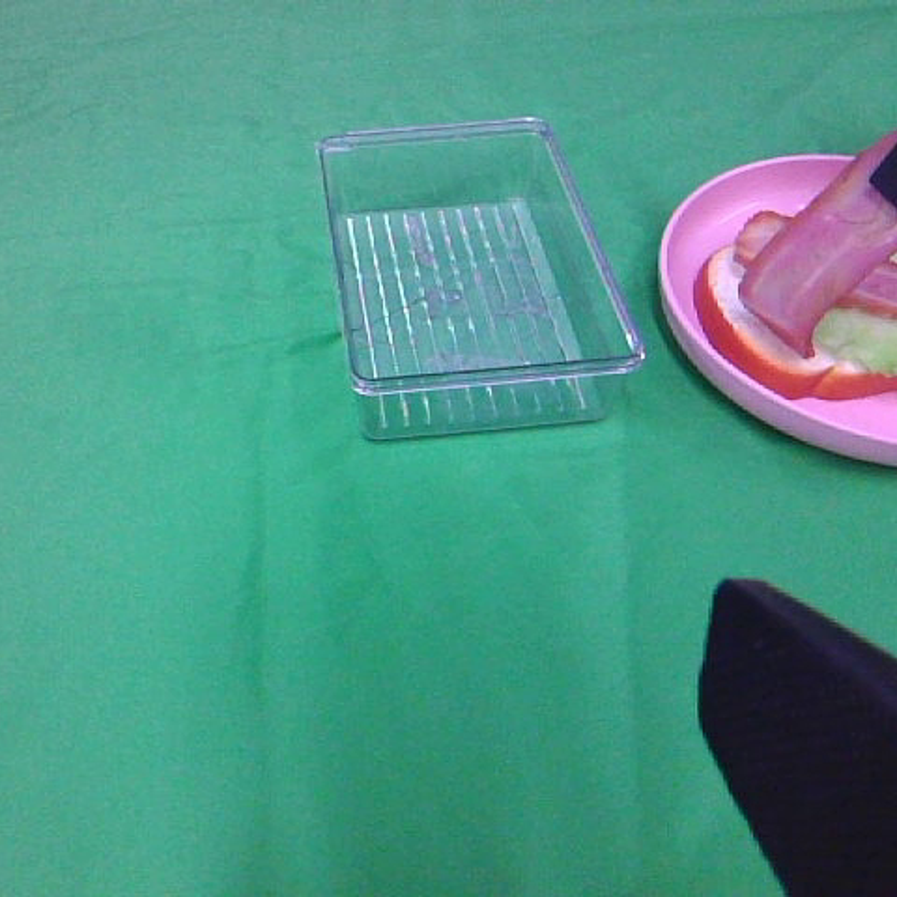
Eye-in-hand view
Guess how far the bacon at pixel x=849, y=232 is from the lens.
Around 414mm
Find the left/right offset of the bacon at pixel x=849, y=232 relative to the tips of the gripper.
231mm right
